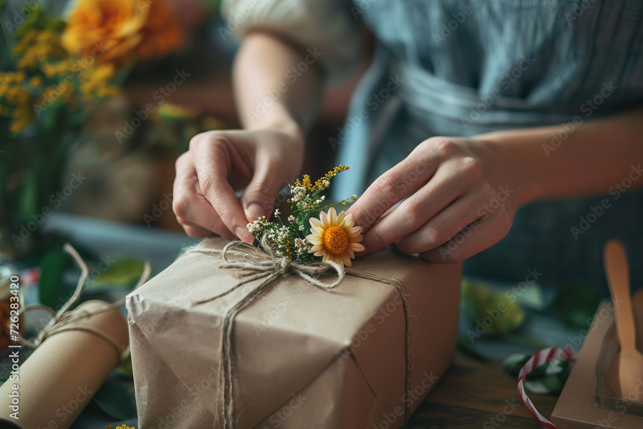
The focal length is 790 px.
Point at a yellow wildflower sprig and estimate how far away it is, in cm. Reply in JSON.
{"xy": [298, 218], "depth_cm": 52.1}
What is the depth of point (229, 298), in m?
0.470
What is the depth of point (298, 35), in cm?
74.7
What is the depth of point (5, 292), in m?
0.560
